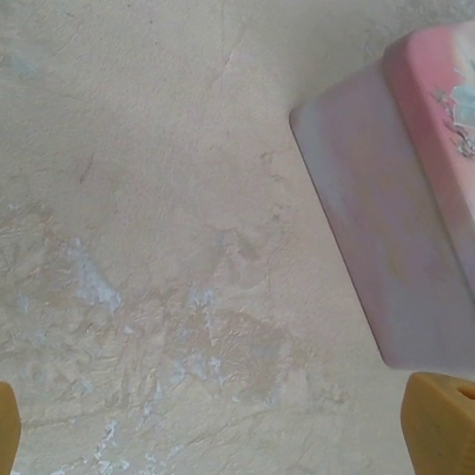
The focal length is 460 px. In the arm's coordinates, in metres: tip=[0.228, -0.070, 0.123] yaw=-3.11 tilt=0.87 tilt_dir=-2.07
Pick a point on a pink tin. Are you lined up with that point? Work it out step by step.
Pink tin: at (442, 244)
Spot straight below the gripper: (62, 374)
Offset right in the image ≈ 0.160 m
Offset up in the image ≈ 0.061 m
Image right, in the arm's axes = (cos(yaw), sin(yaw)) = (cos(-3.11), sin(-3.11)) = (-1.000, -0.032)
Image up, in the arm's axes = (-sin(yaw), cos(yaw)) = (0.032, -1.000)
Move = offset right · image right + offset up · image up = 0.160 · (-1.000, -0.032) + 0.061 · (0.032, -1.000) = (-0.158, -0.066) m
Goal = tip + move = (0.228, -0.070) + (-0.158, -0.066) = (0.070, -0.136) m
Length of the move = √((-0.158)² + (-0.066)²) = 0.171 m
Lined up (within 0.02 m)? 0.171 ≥ 0.02, so no
